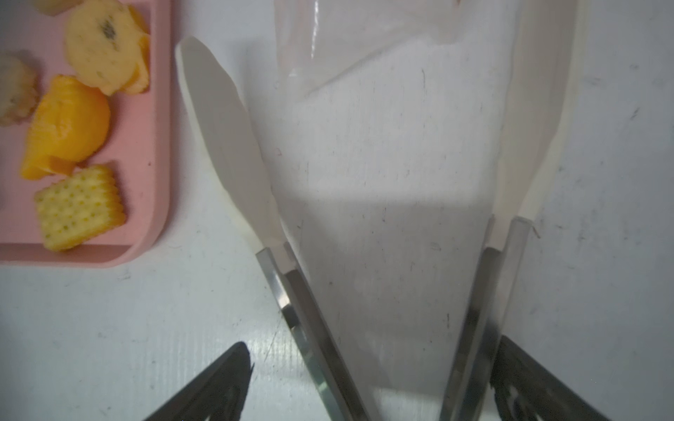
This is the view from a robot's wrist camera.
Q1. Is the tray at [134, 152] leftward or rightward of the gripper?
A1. left

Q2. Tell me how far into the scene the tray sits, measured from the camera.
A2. 129 mm

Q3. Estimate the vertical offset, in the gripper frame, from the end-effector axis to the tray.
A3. up: 60 mm

